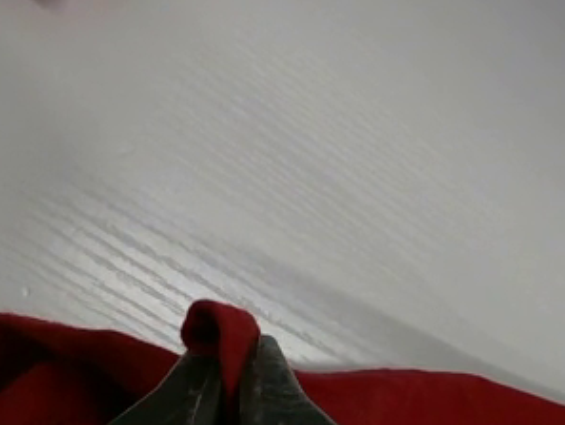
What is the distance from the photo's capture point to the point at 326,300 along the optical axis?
0.938 ft

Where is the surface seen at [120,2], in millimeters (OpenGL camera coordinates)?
(-56, 73, -263)

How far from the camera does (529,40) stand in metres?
0.363

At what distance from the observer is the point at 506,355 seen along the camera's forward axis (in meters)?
0.328

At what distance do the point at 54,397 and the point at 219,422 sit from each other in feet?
0.392

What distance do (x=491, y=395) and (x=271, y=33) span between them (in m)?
0.171

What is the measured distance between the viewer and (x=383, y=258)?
0.990ft

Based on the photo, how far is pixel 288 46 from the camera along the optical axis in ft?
0.967

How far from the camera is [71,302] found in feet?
0.781

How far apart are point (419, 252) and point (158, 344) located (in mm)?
120

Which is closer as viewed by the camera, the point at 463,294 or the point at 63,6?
the point at 63,6

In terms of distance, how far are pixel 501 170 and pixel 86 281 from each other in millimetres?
196

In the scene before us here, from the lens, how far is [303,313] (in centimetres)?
28.0

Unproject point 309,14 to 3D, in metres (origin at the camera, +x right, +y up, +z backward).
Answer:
(0.010, 0.078, -0.302)

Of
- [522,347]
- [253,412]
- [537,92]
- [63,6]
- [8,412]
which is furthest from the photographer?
[537,92]

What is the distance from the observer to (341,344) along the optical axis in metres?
0.286

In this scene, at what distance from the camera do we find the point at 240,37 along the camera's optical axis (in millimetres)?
285

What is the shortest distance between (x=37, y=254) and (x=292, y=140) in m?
0.106

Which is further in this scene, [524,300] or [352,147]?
[524,300]

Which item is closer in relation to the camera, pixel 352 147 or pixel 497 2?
pixel 352 147

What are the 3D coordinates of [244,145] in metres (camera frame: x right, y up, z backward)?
(-0.014, 0.024, -0.279)

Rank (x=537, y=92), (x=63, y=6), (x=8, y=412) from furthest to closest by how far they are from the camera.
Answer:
(x=537, y=92), (x=63, y=6), (x=8, y=412)

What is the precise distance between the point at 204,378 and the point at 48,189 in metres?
0.147
